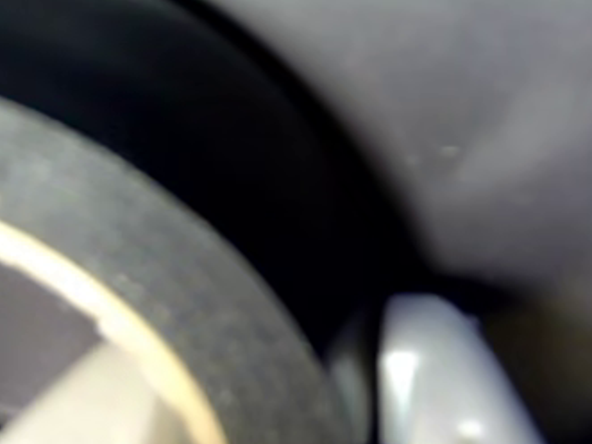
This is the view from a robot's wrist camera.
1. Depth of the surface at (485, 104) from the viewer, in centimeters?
~9.8 cm
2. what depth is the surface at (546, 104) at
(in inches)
~3.8 in
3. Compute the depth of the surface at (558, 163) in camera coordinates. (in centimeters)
~10.0 cm
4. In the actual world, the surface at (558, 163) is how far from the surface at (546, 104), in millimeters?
~14 mm
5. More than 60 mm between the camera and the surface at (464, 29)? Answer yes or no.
yes
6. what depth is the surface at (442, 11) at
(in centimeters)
~9.3 cm
